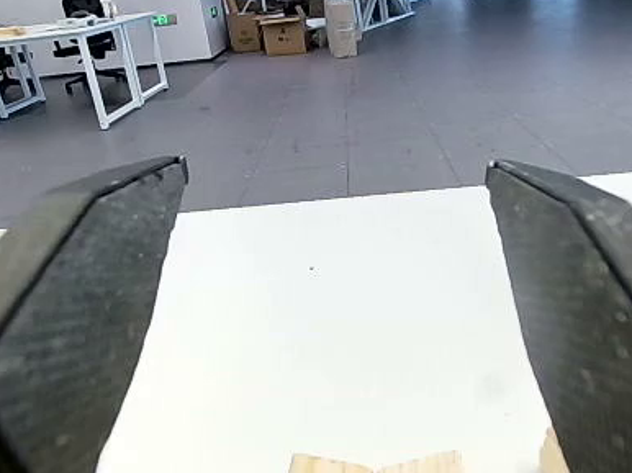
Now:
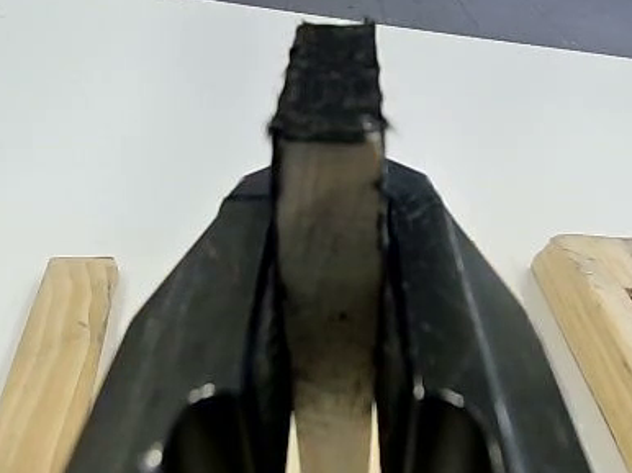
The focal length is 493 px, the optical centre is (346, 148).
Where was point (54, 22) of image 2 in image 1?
hidden
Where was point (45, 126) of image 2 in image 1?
hidden
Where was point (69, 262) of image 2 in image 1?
out of view
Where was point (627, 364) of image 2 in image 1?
out of view
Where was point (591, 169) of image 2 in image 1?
hidden
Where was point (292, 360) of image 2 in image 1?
out of view
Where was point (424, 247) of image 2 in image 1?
on the gripper
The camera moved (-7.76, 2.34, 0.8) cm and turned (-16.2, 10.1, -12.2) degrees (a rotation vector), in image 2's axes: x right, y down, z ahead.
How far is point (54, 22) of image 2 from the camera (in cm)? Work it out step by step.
Match in image 1: hidden, so can't triangulate
Depth: about 36.3 cm
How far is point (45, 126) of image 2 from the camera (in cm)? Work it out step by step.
Match in image 1: hidden, so can't triangulate
Depth: about 27.3 cm
